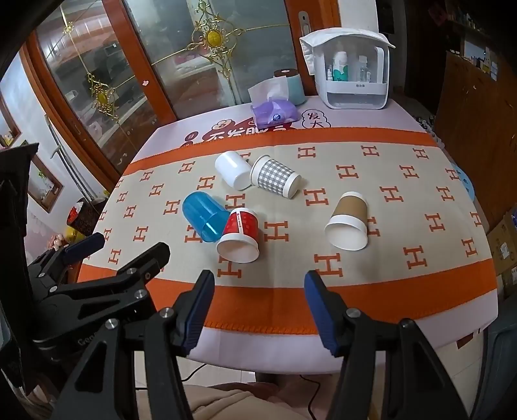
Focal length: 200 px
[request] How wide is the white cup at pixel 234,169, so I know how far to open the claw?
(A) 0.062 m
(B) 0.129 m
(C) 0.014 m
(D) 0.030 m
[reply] (A) 0.062 m
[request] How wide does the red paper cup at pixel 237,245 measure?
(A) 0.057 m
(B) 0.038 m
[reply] (A) 0.057 m
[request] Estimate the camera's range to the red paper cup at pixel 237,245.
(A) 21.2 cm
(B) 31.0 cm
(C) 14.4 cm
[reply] (B) 31.0 cm
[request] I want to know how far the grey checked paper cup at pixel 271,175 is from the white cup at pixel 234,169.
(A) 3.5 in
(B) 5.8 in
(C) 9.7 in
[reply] (A) 3.5 in
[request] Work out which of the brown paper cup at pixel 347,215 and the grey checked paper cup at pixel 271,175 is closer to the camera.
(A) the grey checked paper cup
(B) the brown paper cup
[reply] (B) the brown paper cup
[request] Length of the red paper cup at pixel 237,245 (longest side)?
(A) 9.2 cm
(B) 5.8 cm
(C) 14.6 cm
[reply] (A) 9.2 cm
